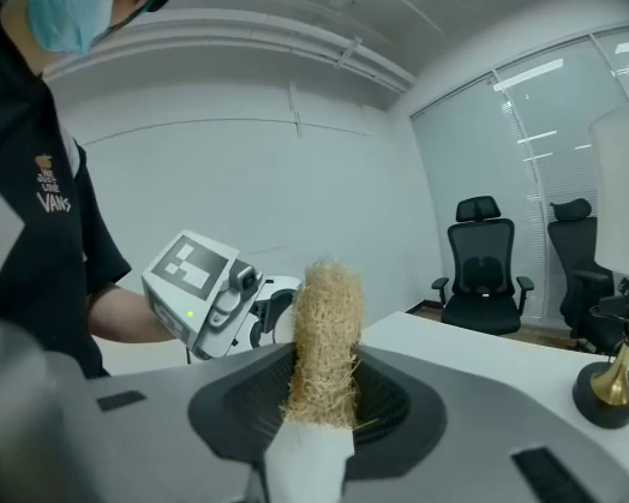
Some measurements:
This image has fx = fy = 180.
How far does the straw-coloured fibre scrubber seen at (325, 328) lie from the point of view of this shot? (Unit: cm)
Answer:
Around 9.1 cm.
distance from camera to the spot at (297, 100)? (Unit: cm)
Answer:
Close to 147.6 cm.
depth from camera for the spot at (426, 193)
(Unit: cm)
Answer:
Close to 180.3 cm.
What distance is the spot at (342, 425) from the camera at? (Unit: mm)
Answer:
Somewhere near 72 mm.
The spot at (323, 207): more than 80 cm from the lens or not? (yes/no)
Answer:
Yes
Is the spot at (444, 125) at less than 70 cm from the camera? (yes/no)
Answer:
No
